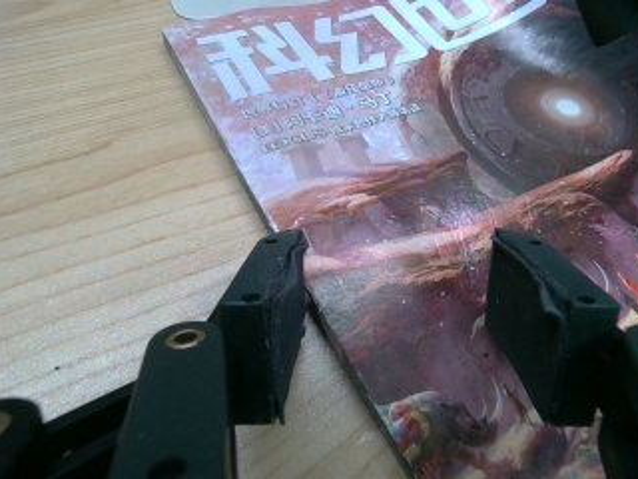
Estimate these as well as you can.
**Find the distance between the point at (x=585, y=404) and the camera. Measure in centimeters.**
Somewhere near 6.7 centimetres.

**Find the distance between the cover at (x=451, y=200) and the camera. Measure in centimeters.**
Somewhere near 12.7 centimetres.

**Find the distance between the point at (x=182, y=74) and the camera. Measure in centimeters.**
Somewhere near 16.6 centimetres.

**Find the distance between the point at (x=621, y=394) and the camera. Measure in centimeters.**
Somewhere near 6.0 centimetres.

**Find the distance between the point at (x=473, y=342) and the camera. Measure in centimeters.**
Somewhere near 10.0 centimetres.

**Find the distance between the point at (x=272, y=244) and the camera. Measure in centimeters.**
Somewhere near 9.2 centimetres.

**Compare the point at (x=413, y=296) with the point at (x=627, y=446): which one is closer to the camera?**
Closer: the point at (x=627, y=446)

